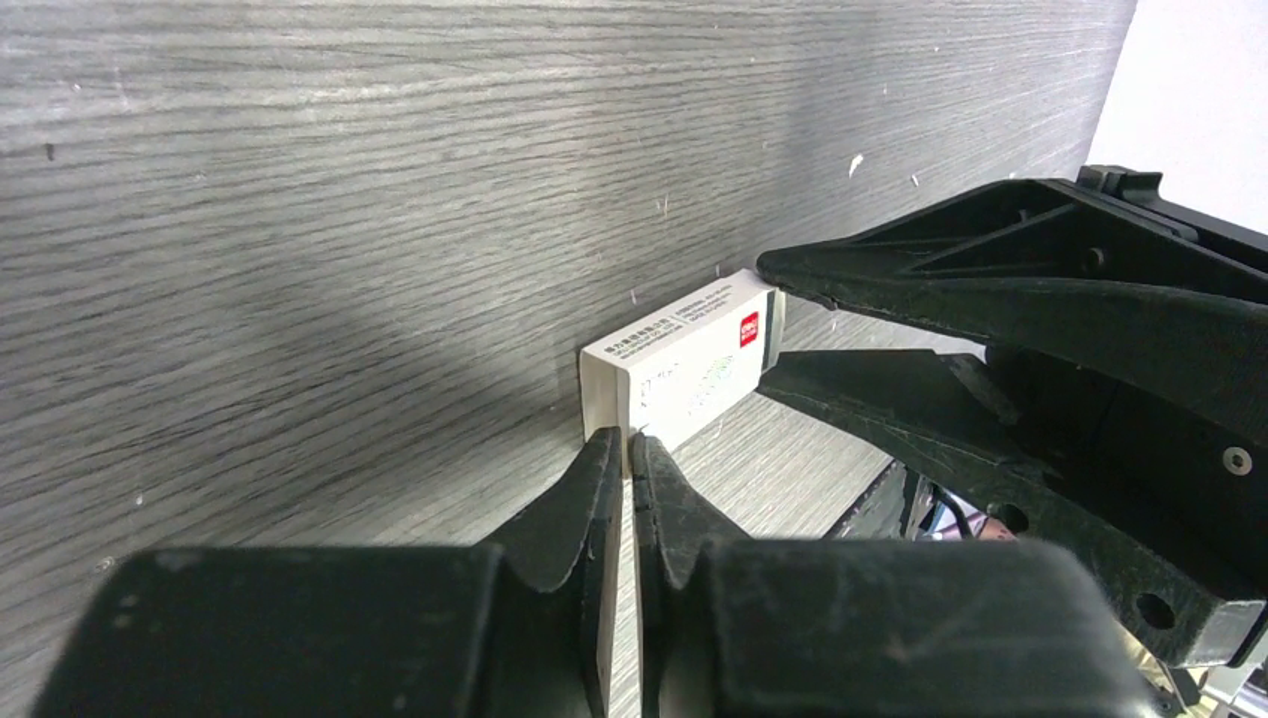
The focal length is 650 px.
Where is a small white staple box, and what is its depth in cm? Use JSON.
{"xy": [672, 370], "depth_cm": 14.8}
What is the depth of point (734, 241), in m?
0.182
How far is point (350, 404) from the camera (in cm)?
10.8
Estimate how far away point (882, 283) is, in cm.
15.9
